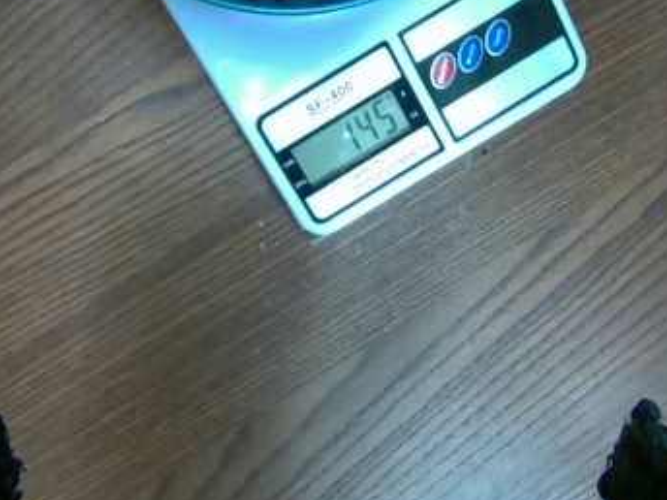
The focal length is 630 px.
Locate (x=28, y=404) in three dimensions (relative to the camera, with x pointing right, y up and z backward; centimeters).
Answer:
(-14.9, -7.5, -30.6)

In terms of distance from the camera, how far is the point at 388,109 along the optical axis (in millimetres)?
282

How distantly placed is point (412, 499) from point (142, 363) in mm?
154

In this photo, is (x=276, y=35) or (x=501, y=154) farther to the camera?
(x=501, y=154)

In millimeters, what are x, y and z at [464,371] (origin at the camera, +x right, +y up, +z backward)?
(66, -61, -322)

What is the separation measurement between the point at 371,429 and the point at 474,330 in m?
0.072

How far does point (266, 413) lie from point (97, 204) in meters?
0.131

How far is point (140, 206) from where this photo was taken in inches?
11.67

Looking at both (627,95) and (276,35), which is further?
(627,95)

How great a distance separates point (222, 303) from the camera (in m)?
0.307

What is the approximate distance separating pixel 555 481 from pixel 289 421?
143 mm

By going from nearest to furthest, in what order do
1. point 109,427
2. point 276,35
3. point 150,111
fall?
point 276,35
point 150,111
point 109,427

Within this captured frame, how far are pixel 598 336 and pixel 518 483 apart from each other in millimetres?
87

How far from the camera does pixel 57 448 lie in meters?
0.310

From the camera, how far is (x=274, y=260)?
0.305 metres

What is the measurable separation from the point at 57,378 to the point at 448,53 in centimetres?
24.0

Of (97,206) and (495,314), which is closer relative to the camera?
(97,206)

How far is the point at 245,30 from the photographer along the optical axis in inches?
10.48

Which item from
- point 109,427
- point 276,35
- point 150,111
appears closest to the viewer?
point 276,35

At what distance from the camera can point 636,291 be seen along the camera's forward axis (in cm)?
32.3

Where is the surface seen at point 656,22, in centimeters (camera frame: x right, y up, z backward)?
(15.7, 11.1, -30.3)

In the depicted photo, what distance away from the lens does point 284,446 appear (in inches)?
12.59

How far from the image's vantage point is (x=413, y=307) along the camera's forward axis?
314 mm
